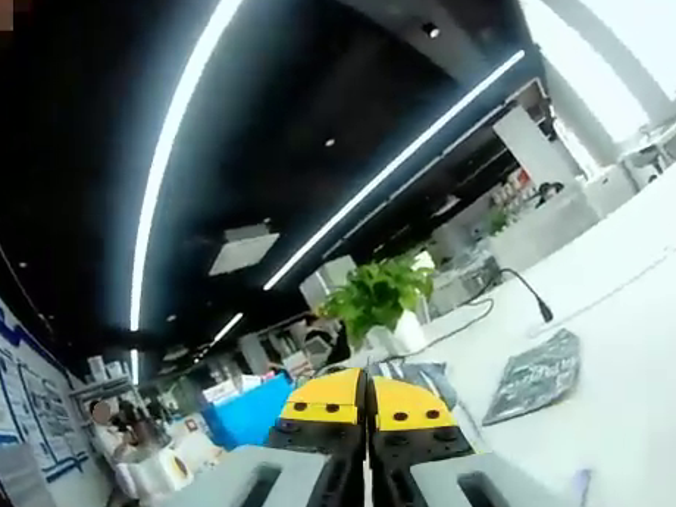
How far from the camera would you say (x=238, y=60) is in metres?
1.897

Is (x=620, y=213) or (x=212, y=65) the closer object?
(x=620, y=213)

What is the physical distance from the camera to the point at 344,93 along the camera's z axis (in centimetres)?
267.9

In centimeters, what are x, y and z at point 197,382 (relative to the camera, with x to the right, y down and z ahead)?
(-288.5, 262.4, 546.4)

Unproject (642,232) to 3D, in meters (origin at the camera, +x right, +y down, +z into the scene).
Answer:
(0.583, -0.023, 0.385)

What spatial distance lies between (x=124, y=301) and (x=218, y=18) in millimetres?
4293

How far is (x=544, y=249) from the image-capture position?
93.5cm

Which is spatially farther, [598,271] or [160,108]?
[160,108]

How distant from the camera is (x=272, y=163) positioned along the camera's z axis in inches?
125.18

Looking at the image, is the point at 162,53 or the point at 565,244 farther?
the point at 162,53

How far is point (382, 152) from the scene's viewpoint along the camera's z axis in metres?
3.896

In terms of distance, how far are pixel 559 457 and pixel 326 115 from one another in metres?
3.112

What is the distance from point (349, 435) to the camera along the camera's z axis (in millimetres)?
72

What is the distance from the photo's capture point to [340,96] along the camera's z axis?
2695 millimetres

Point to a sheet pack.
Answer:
[440, 384]

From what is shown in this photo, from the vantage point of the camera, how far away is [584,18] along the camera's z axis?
123.6 cm

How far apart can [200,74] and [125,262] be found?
2770mm

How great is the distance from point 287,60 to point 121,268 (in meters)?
3.179
